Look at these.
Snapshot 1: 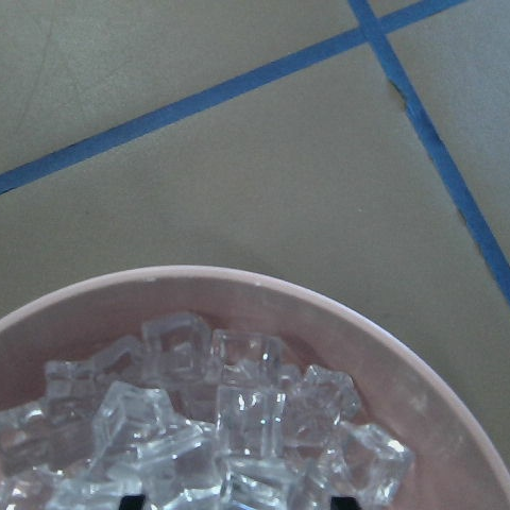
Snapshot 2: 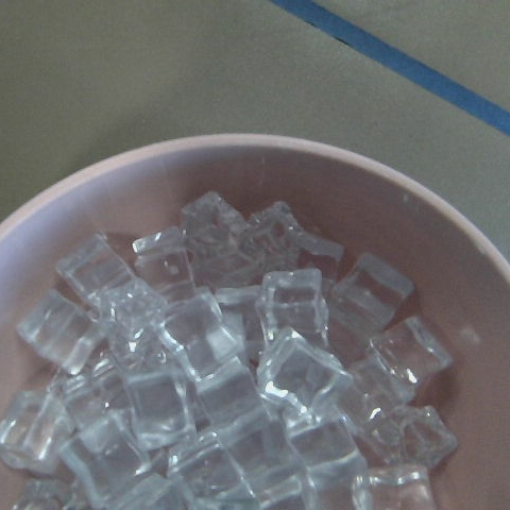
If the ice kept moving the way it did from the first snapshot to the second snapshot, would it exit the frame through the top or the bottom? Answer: the top
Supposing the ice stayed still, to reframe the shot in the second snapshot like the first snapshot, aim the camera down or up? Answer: up
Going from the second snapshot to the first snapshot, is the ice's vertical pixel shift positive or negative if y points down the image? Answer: positive
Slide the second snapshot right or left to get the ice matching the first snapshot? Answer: right
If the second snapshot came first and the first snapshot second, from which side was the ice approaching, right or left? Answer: left
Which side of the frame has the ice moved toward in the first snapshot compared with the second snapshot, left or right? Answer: right
